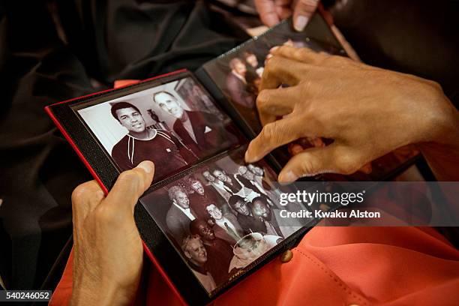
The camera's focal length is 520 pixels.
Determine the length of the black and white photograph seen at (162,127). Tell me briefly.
Roughly 15.3 centimeters.
